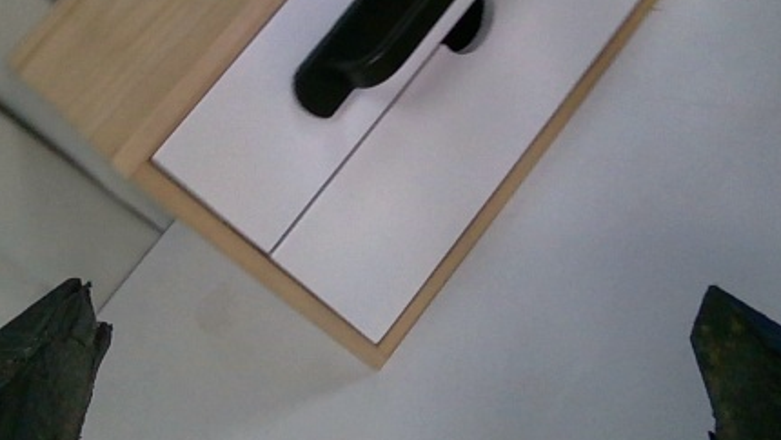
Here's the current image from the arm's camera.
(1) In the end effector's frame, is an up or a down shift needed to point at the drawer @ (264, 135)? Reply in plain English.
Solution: You'd move down.
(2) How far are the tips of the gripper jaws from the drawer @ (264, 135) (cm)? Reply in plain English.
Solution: approx 23.5 centimetres
